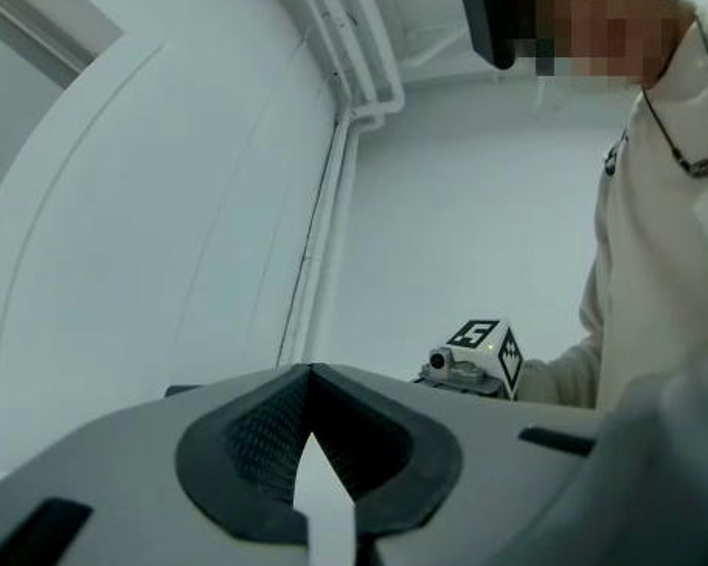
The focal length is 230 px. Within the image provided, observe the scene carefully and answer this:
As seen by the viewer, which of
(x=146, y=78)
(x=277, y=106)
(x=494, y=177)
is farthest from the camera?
(x=494, y=177)

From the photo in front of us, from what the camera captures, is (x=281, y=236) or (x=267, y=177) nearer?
(x=267, y=177)

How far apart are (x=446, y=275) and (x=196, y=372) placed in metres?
1.230

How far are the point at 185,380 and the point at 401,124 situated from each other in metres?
2.149

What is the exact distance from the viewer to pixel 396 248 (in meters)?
1.382

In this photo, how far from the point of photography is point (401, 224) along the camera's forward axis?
142.1 cm

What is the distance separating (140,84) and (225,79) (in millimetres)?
368

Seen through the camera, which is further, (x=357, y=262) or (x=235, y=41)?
(x=357, y=262)

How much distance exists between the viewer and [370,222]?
4.839ft

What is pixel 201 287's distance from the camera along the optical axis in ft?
2.114

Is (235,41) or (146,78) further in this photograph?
(235,41)

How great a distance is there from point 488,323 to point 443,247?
1.121 m

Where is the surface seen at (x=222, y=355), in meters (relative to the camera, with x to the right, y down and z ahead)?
(-0.457, 0.275, 0.747)

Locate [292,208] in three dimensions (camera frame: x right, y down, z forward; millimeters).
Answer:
(-300, -371, 1097)

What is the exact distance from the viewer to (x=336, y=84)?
1.394 metres

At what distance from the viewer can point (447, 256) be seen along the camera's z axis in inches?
51.03

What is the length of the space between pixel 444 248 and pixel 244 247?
1056 millimetres

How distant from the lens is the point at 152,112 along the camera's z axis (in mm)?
385

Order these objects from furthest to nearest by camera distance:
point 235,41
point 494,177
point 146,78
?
point 494,177 → point 235,41 → point 146,78

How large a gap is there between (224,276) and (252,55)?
989mm

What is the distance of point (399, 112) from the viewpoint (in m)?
1.732

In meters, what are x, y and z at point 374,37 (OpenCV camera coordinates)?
(0.208, -1.470, 1.000)

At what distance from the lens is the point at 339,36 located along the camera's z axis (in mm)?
1039
